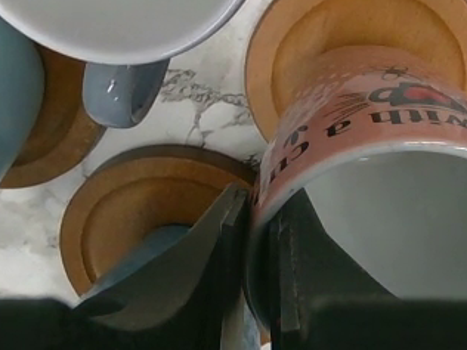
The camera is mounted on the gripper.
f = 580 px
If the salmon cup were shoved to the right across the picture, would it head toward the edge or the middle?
The edge
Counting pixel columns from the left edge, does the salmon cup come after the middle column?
Yes
